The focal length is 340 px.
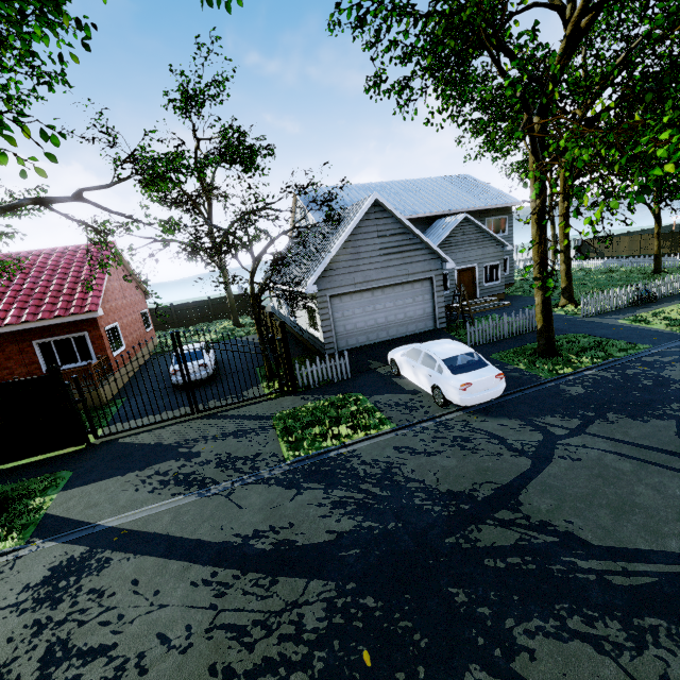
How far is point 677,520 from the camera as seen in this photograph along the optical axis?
17.2ft

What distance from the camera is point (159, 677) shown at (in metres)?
4.17

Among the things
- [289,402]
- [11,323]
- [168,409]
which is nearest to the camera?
[289,402]

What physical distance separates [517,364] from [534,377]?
1.13m

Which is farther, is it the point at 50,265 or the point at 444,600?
the point at 50,265

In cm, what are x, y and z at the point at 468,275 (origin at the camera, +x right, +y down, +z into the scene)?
(828, -416, 2200)

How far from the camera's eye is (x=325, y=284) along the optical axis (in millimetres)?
13922

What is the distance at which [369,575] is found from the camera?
5.08 m

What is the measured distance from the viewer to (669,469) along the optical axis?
20.5 feet

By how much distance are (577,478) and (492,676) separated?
13.1ft

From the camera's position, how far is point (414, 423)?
9227mm

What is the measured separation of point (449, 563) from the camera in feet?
16.6

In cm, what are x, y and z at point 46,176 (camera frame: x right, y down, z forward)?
(-342, -190, 396)

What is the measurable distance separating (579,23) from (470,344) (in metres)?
10.2

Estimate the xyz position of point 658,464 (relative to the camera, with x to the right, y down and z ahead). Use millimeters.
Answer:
(6000, 2354, 6410)

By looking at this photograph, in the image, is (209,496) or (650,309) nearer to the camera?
(209,496)

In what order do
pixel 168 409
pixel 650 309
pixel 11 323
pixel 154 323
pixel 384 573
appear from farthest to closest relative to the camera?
pixel 154 323, pixel 650 309, pixel 11 323, pixel 168 409, pixel 384 573

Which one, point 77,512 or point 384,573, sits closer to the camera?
point 384,573

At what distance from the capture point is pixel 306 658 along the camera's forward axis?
4.14 m

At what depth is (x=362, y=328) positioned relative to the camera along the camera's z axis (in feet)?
49.0

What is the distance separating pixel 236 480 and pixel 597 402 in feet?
30.8

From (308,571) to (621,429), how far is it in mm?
7348

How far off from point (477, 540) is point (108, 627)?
561 cm
